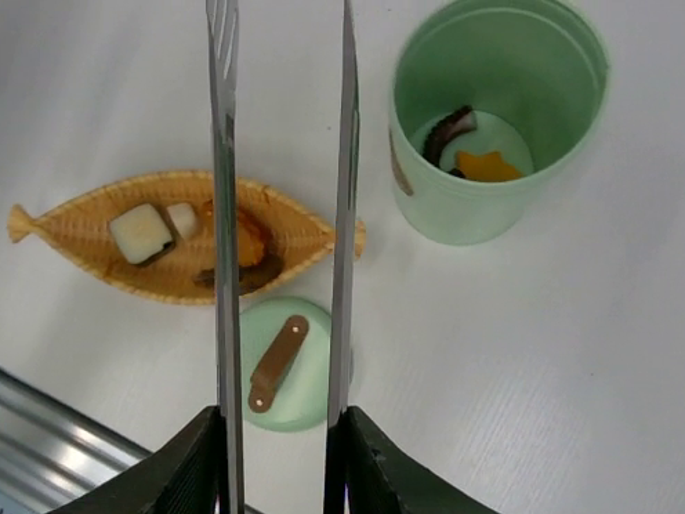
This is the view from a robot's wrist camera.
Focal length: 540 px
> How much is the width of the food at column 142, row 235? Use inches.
I'd say 1.6 inches.
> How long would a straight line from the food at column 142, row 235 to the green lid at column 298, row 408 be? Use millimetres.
My estimate is 186 millimetres.
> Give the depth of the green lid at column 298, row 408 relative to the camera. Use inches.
I'd say 16.5 inches.
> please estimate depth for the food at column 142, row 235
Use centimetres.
It's roughly 43.5 centimetres from the lens.
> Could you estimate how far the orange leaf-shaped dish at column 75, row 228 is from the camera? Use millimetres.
The camera is 449 millimetres from the orange leaf-shaped dish at column 75, row 228.
